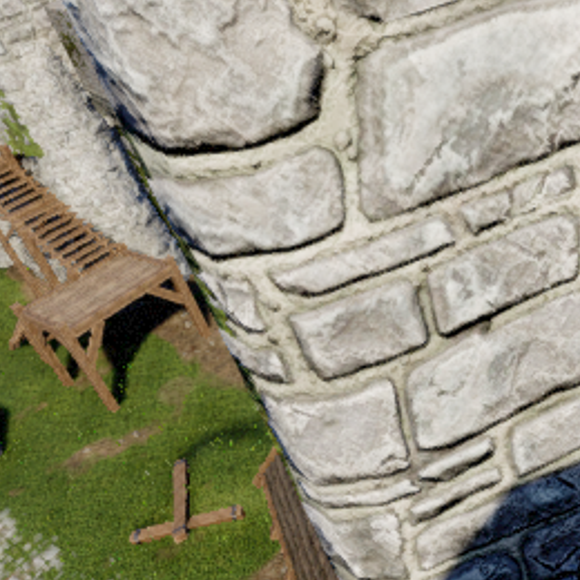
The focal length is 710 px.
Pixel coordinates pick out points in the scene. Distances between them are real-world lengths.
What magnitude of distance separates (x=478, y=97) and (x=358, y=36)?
500 millimetres

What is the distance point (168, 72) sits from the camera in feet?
8.27

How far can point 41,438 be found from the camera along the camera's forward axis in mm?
24235

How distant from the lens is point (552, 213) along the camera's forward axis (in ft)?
9.61

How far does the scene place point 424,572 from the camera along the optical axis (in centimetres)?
370

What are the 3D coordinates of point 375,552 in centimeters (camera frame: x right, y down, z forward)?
(46, 140, 363)

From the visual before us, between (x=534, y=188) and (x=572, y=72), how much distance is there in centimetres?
45

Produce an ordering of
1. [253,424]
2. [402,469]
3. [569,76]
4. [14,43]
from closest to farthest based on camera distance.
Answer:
[569,76]
[402,469]
[253,424]
[14,43]

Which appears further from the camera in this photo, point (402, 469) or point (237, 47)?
point (402, 469)

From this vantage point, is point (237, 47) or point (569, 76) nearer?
point (237, 47)

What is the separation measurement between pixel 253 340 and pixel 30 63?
25.1 meters

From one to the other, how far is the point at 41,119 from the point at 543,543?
25.2m

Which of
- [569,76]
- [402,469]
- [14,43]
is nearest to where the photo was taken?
[569,76]

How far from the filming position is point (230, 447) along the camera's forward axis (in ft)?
66.4

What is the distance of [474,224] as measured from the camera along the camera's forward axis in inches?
113

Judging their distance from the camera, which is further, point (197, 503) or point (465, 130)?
point (197, 503)

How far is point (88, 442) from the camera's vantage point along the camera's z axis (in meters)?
23.0

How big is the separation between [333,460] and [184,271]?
2654 cm

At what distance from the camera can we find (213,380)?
77.6 ft

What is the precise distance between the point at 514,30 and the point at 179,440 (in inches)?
805

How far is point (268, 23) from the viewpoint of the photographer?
8.02 feet

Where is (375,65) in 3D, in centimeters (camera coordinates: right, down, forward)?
(32, -74, 256)

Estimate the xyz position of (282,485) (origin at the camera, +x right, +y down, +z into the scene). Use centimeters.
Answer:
(-8, 318, 1138)
